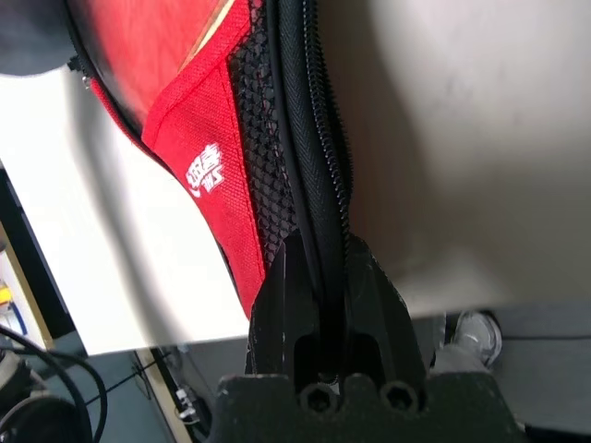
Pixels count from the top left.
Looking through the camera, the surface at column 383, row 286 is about 3.7 in away.
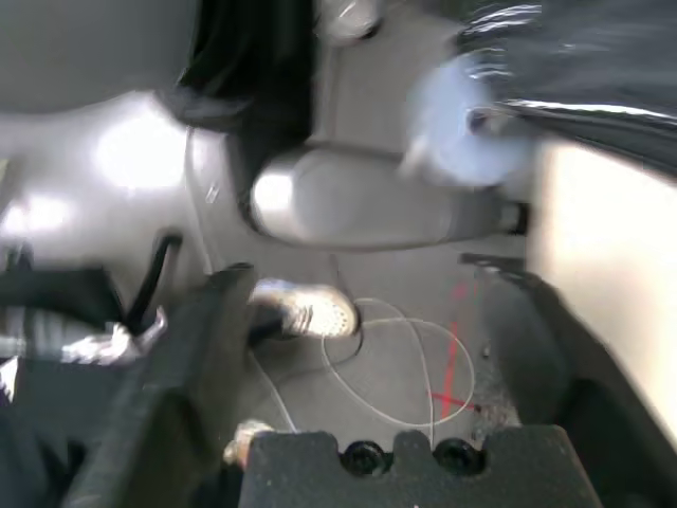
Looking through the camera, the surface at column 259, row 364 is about 44.9 in away.
